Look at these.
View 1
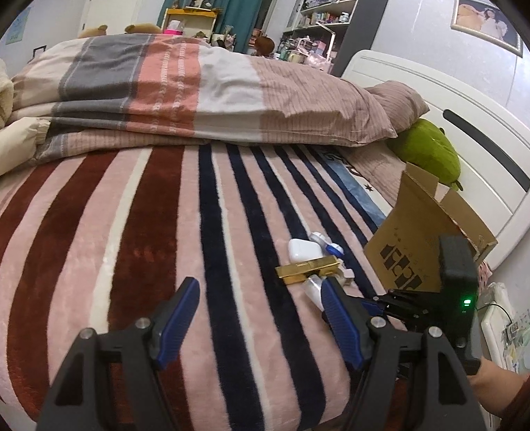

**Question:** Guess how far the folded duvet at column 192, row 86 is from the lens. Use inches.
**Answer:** The folded duvet at column 192, row 86 sits about 16.4in away.

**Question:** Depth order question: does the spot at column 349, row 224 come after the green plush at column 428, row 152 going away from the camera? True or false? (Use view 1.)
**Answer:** false

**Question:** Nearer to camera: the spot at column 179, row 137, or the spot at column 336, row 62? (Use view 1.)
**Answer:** The spot at column 179, row 137 is nearer the lens.

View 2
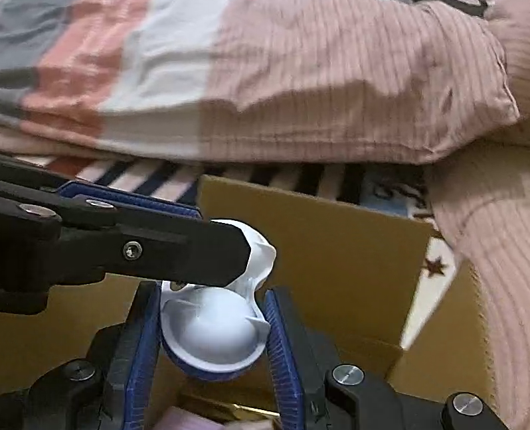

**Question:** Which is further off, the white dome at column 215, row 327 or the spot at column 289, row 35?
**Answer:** The spot at column 289, row 35 sits farther back.

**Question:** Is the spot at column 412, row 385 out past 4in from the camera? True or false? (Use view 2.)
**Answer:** true

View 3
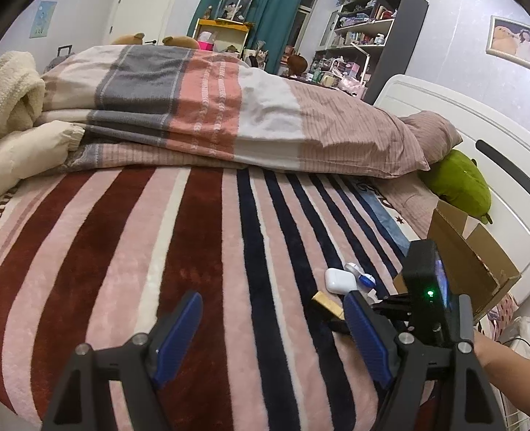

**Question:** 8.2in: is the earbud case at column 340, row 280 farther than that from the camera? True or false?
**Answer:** true

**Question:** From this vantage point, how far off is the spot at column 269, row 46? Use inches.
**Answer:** Depth: 84.7in.

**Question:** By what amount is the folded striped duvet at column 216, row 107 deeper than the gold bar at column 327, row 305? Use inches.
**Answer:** 7.9in.

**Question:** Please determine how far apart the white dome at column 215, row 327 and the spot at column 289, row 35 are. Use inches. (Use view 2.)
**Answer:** Around 21.7in.

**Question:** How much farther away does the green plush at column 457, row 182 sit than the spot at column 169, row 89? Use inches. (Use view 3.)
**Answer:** By about 6.1in.

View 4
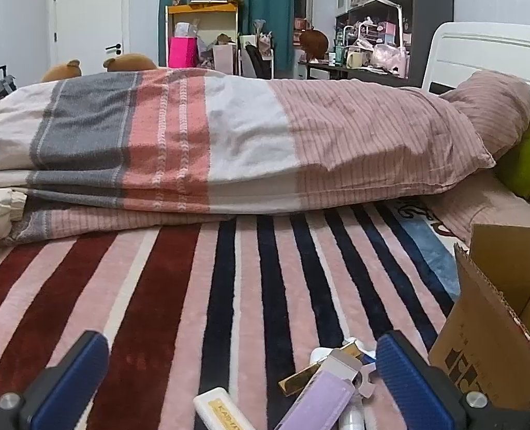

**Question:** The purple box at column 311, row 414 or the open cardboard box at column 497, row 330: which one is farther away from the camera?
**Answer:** Probably the purple box.

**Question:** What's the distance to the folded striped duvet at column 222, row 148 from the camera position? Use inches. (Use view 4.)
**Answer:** The depth is 22.7in.

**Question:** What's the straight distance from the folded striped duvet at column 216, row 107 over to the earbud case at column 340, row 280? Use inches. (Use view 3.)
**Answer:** ~17.4in

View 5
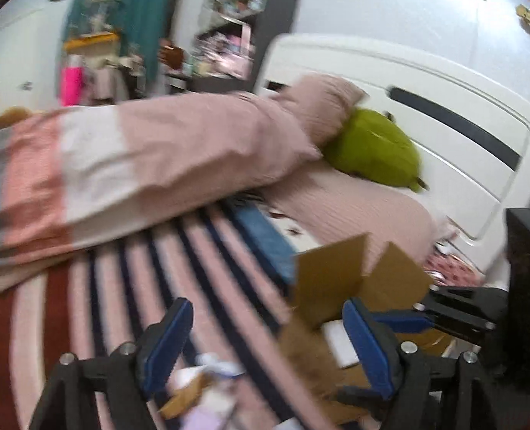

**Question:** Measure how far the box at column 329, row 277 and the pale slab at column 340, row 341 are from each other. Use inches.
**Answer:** The distance is about 4.9in.

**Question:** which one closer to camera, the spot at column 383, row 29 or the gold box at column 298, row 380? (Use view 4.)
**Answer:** Looks like the gold box at column 298, row 380.

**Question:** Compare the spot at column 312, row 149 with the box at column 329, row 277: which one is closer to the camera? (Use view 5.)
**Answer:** I'd say the box at column 329, row 277.

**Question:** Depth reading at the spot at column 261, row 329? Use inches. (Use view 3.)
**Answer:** It's 8.9in away.

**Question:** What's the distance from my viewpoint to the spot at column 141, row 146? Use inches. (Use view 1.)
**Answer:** About 15.6in from the camera.

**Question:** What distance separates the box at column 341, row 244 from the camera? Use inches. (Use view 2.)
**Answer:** The box at column 341, row 244 sits about 8.3in away.

